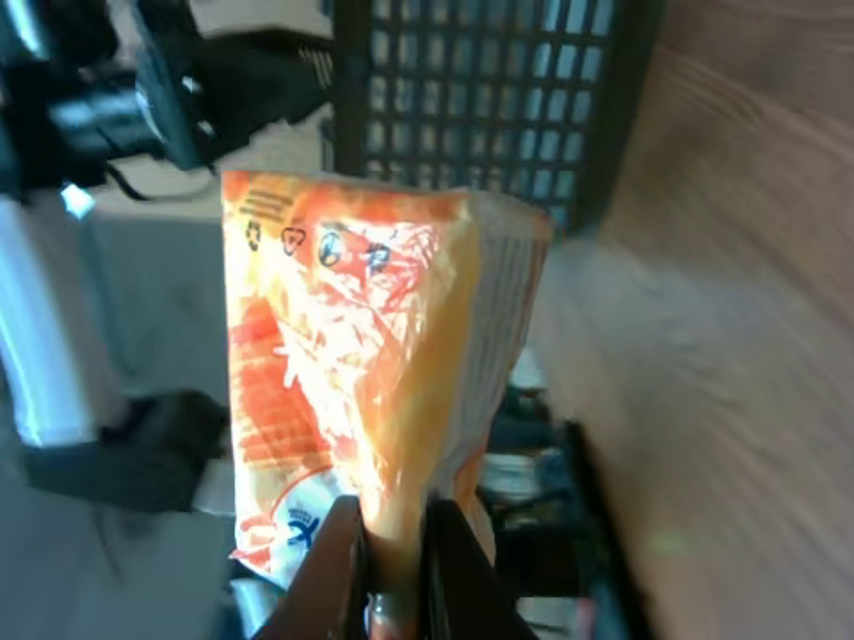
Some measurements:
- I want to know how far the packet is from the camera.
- approximately 0.073m
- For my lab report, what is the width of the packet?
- approximately 0.046m
